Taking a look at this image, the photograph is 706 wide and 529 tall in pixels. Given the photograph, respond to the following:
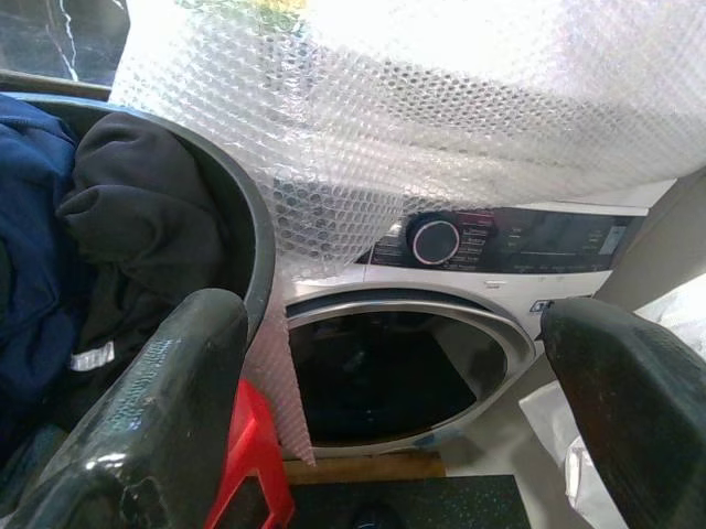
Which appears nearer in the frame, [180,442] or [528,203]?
[180,442]

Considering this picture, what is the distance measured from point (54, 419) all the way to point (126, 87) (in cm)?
21.5

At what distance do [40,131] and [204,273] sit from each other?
0.426ft

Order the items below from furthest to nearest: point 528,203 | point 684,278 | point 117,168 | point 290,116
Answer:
point 684,278
point 528,203
point 290,116
point 117,168

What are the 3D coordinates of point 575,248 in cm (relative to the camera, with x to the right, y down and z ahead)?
(25.1, -1.8, 51.5)

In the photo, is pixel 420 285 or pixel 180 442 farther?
pixel 420 285

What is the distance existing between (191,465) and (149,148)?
236 millimetres

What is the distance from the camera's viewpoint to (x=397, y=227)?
16.72 inches

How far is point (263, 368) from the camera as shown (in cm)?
43.3

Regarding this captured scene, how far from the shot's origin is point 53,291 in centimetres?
24.3

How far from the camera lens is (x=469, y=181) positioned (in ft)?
1.287

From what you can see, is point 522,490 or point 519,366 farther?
point 522,490

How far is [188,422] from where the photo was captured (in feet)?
0.214

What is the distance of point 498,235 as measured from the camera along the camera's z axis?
0.472 metres

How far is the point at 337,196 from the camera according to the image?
14.62 inches

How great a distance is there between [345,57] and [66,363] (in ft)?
0.840

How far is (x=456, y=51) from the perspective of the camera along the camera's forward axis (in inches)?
11.68

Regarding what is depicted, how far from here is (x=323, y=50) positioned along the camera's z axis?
28.7 centimetres

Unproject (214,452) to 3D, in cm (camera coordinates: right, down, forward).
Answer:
(-2.5, 3.3, 7.7)

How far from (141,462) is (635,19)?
0.367 metres

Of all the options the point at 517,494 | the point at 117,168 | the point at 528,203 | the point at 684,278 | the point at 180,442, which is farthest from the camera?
the point at 517,494

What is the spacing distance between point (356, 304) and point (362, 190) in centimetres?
14.9

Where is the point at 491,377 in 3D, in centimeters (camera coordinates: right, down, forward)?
(20.4, 17.4, 68.3)
